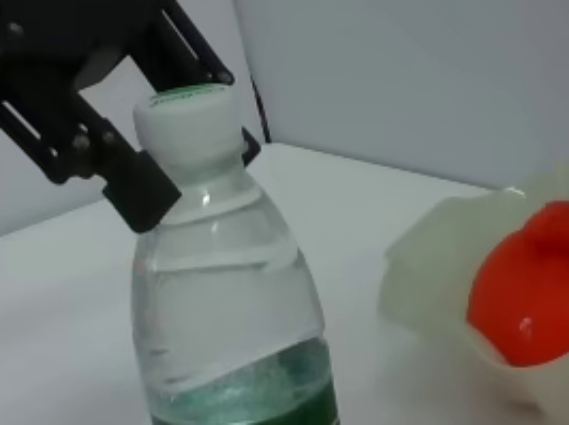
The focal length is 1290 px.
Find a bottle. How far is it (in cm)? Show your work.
Position in the image: (234, 359)
Edge pixels: (146, 388), (329, 352)
Span in the image = sqrt((329 - 146)^2 + (388 - 352)^2) = 187 px
Actual span ≈ 5.7 cm
Distance from the camera = focal length * actual span / span in the image = 1290 * 5.7 / 187 = 39.3 cm
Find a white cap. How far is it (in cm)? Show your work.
Position in the image: (191, 124)
Edge pixels: (139, 140), (238, 115)
Span in the image = sqrt((238 - 139)^2 + (140 - 115)^2) = 102 px
Actual span ≈ 3.1 cm
Distance from the camera = focal length * actual span / span in the image = 1290 * 3.1 / 102 = 39.2 cm
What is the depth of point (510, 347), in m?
0.52
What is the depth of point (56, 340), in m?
0.73
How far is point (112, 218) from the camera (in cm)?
94.0
